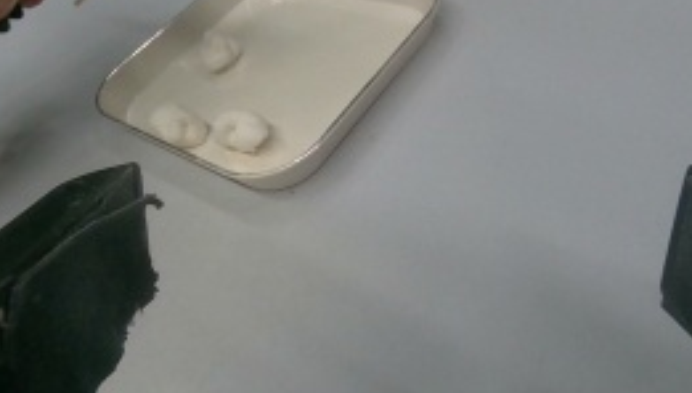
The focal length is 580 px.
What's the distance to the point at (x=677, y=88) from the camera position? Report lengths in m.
0.229 m
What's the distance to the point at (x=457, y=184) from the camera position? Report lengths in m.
0.231 m
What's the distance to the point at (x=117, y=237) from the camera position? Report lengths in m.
0.081 m
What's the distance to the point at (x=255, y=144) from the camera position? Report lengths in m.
0.265 m
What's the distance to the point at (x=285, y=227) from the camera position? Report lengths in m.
0.241 m
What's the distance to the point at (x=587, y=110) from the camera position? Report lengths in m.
0.236 m
